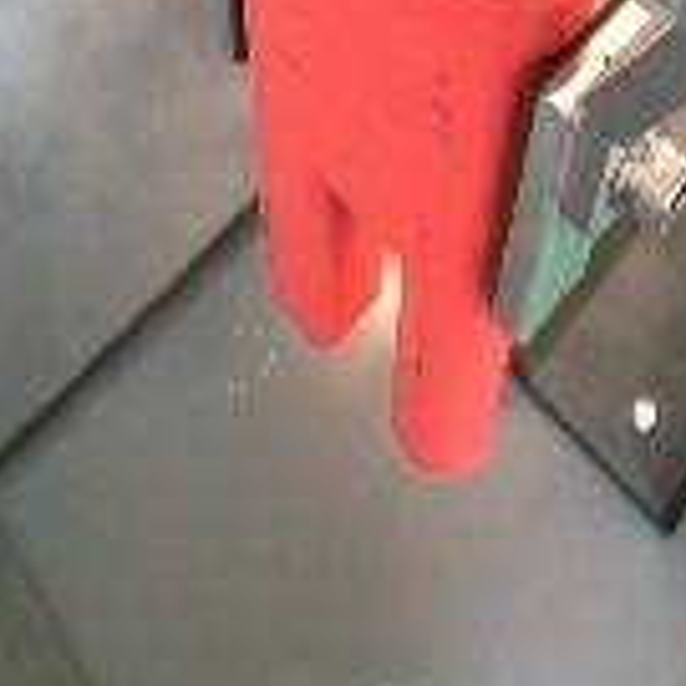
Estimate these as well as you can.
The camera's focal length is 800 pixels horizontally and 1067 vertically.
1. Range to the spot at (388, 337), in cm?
About 38.3 cm
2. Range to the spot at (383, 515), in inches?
About 13.7 in
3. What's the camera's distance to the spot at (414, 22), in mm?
About 124 mm
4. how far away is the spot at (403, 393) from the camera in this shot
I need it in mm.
About 188 mm
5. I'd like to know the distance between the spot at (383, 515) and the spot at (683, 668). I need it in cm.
About 12.8 cm
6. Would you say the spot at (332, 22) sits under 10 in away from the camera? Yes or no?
Yes
